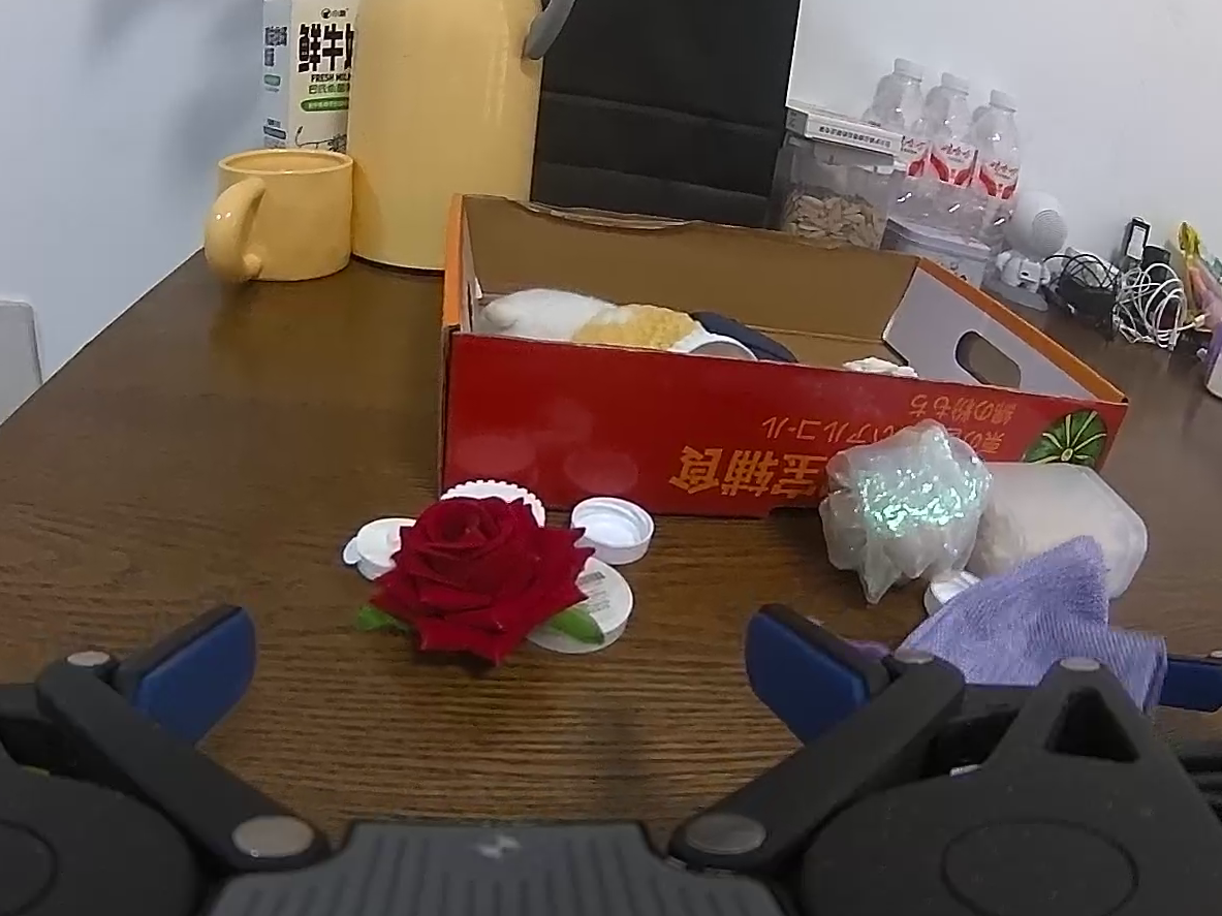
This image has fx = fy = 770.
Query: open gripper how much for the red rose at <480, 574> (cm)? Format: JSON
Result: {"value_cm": 5}
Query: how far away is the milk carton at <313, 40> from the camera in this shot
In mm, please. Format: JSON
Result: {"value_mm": 538}
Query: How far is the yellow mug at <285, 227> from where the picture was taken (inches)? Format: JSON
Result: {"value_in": 19}
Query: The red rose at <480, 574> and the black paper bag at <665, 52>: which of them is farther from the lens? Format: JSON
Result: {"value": "black paper bag"}
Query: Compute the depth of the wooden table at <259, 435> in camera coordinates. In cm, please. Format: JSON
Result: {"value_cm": 33}
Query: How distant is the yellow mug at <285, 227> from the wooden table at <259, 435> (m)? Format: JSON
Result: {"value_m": 0.21}
